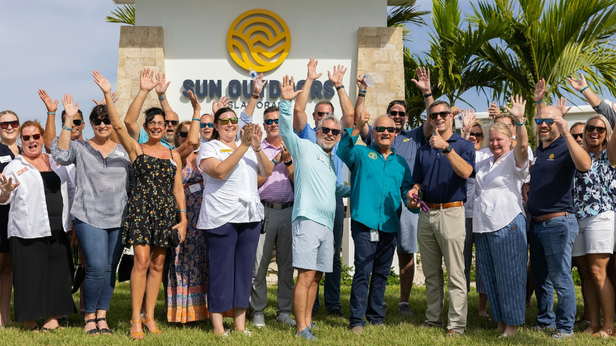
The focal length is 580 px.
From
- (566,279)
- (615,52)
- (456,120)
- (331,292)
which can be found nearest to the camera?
(566,279)

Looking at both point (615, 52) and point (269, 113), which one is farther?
point (615, 52)

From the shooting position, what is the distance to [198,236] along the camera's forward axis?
222 inches

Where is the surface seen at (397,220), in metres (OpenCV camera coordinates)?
(0.84, 0.45, 5.54)

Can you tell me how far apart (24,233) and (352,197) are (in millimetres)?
3027

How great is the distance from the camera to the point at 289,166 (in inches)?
225

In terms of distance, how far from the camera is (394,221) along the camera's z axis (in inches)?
217

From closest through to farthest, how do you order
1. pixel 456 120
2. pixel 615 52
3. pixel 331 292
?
pixel 331 292, pixel 615 52, pixel 456 120

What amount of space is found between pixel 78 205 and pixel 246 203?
1.49 m

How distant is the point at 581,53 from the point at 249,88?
253 inches

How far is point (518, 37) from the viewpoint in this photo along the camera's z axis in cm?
1173

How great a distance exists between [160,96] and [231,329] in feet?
8.76

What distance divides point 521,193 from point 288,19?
6851 millimetres

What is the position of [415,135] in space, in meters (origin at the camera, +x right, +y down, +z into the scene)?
(1.22, -0.43, 6.59)

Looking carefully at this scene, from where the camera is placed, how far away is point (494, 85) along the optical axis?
43.1ft

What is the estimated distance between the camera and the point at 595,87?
36.5 feet

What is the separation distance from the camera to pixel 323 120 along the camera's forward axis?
5381 millimetres

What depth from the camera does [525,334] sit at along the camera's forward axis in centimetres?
524

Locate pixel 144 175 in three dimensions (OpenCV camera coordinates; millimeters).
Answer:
(-1472, 19, 5261)

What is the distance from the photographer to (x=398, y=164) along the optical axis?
18.6 ft

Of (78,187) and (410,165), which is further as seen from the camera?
(410,165)

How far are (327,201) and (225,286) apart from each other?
1182 mm

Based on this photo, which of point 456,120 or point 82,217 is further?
point 456,120
